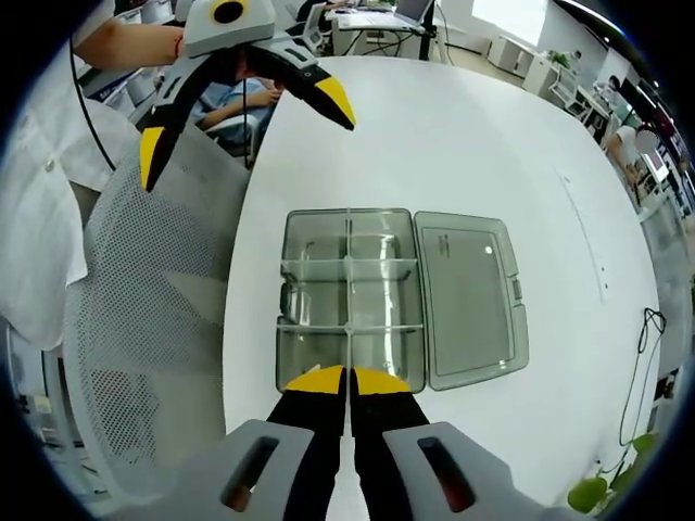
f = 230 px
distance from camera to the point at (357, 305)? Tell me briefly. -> Estimated at 21.8 cm.
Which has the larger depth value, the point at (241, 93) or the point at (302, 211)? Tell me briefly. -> The more distant is the point at (241, 93).
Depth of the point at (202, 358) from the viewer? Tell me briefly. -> 19.4 cm.
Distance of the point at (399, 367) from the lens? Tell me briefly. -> The camera is 19.5 cm from the point at (399, 367).
